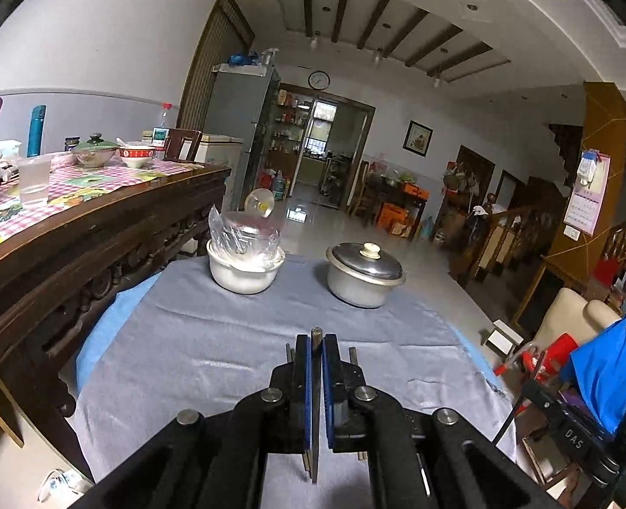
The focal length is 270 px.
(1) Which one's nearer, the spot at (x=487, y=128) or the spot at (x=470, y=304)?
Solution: The spot at (x=470, y=304).
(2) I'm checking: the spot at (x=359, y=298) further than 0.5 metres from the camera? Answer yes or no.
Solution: Yes.
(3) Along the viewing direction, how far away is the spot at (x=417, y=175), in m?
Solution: 4.59 metres.
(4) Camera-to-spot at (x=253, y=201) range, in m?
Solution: 2.64 metres.
